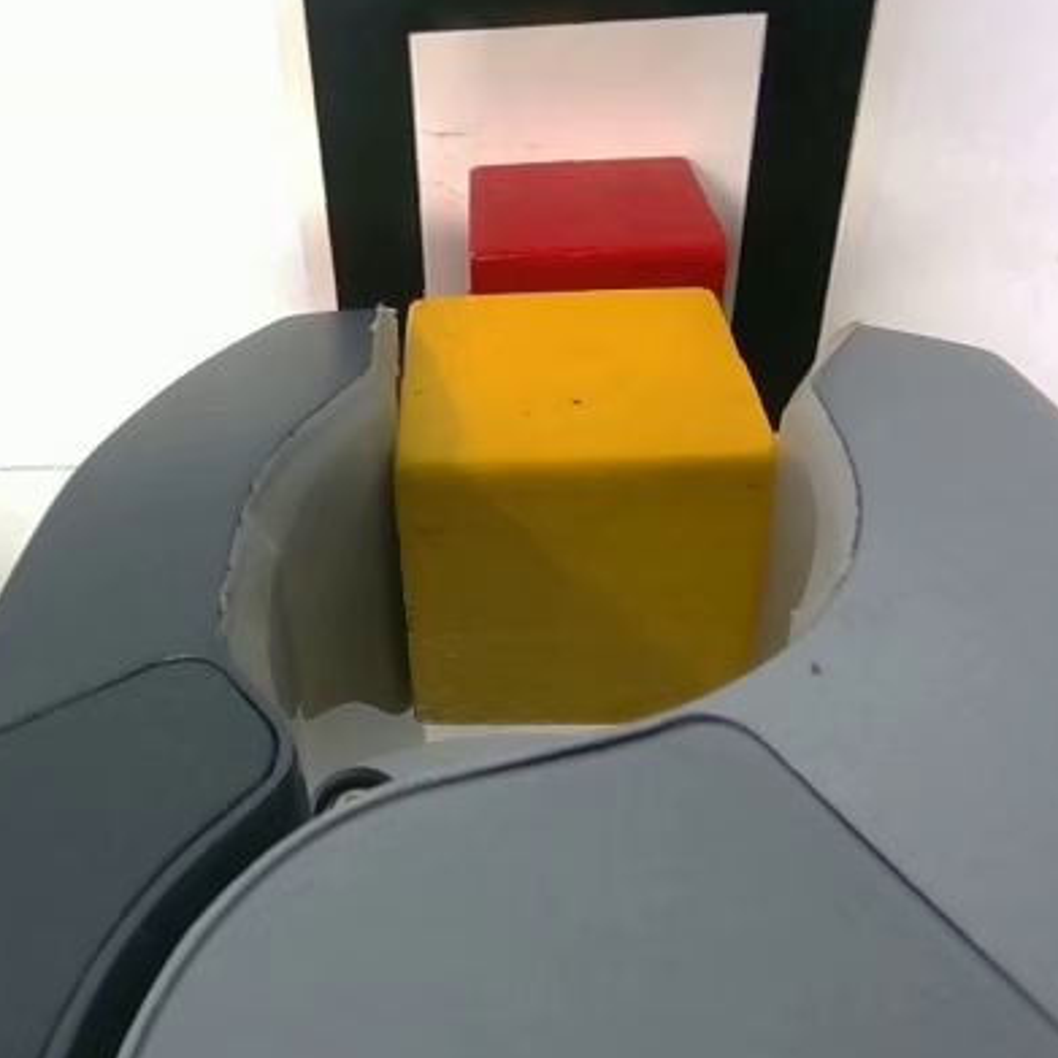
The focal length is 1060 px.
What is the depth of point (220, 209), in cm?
20.6
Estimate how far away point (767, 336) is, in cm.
21.4
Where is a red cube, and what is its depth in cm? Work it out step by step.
Pixel: (626, 223)
Endpoints: (469, 225), (718, 225)
Span in pixels = 718 - 469 = 249 px
Physical span ~ 4.0 cm
Distance from the camera = focal length * physical span / span in pixels = 1060 * 4.0 / 249 = 17.0 cm
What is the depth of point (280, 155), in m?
0.199
